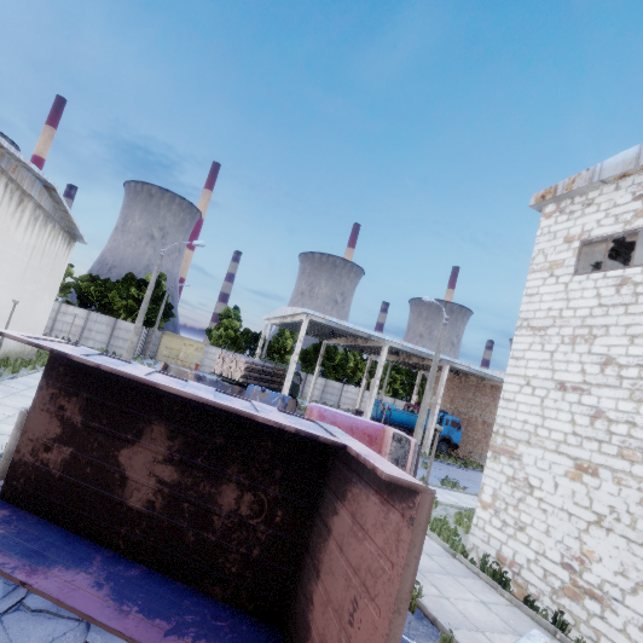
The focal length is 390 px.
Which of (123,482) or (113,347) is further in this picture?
(113,347)

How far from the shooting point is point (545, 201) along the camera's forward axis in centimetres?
1266

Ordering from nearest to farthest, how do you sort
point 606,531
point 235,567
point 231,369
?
point 235,567 → point 606,531 → point 231,369

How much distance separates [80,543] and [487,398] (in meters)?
38.1

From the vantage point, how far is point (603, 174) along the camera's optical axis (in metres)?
11.0

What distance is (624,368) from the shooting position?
30.6ft

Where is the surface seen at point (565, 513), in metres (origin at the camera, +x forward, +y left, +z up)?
(9.45, -5.66, -4.51)

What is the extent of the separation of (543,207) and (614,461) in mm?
7881

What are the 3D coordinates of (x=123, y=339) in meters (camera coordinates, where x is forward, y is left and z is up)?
(40.01, 21.31, -1.94)

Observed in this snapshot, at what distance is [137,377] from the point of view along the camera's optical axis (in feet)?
16.9

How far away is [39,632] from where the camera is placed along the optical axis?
4338 mm

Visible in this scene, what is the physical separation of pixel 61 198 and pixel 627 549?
948 inches

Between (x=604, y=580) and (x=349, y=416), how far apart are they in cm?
625

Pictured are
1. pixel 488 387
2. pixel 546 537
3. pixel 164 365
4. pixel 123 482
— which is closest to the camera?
pixel 123 482

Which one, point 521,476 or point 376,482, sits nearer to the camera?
point 376,482

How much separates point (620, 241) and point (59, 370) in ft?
53.9

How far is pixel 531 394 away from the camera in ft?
36.8

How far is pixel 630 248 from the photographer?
13.6 meters

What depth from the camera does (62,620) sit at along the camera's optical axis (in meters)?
4.61

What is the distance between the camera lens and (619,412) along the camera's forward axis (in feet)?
29.9

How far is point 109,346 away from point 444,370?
33364mm

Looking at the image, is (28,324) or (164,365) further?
(28,324)

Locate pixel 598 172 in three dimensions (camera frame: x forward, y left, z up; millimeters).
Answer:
(11201, -7520, 4061)
